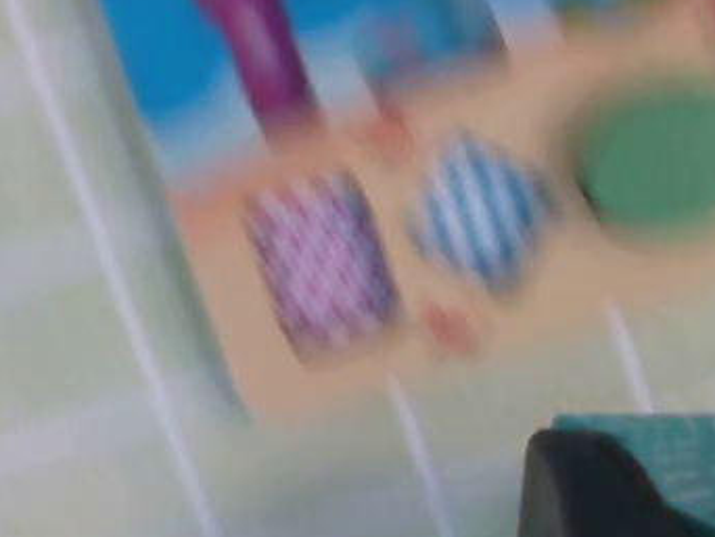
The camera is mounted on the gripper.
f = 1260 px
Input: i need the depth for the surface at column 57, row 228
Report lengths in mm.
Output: 254 mm
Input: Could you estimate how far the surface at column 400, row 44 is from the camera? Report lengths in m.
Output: 0.250 m
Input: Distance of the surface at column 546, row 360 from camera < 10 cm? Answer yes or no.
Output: no
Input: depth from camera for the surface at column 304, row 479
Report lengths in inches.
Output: 10.3 in
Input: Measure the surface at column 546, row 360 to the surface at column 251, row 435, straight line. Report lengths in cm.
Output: 6.2 cm
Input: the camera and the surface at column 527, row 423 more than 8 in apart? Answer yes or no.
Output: yes
